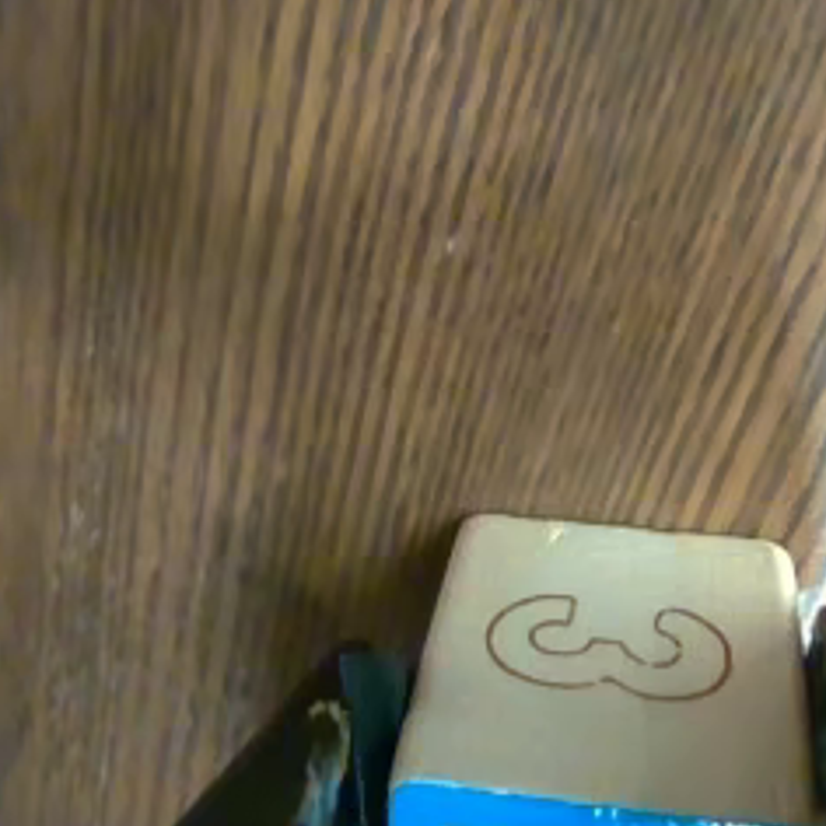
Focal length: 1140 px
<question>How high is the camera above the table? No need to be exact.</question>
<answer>It's 8 centimeters up.</answer>
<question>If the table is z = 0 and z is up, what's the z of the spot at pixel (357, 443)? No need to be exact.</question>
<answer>Its height is 0 centimeters.</answer>
